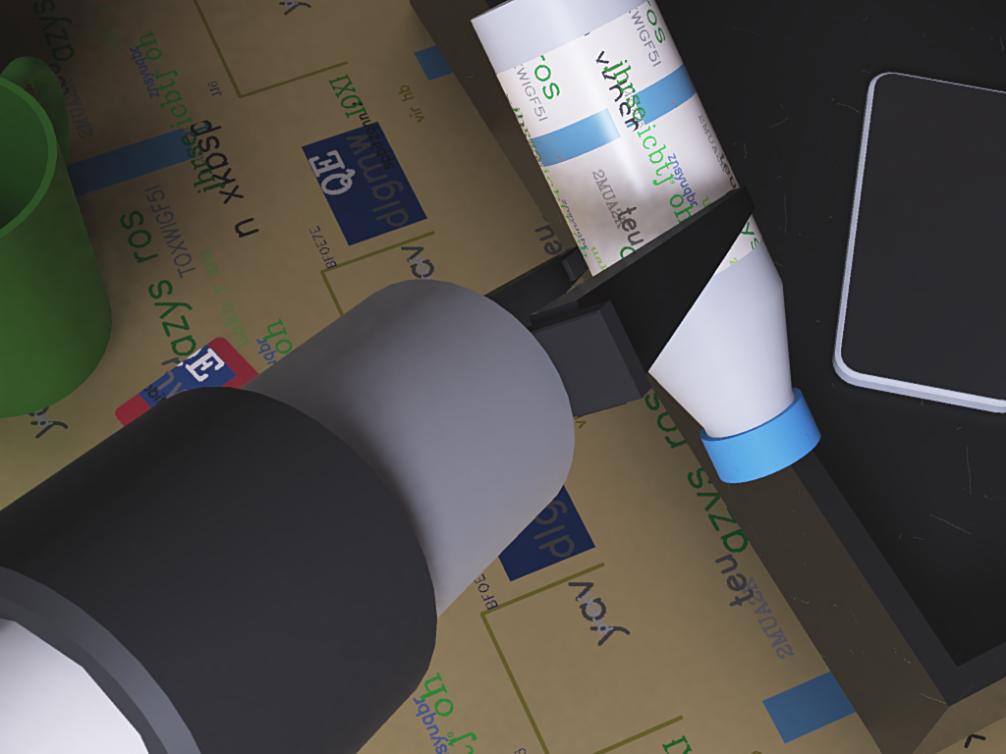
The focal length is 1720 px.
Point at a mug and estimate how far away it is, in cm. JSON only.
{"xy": [43, 251], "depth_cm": 60.5}
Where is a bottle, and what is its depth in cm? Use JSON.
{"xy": [642, 183], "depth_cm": 43.0}
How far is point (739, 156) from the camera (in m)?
0.741
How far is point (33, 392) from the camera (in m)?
0.662
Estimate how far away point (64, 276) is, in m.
0.626
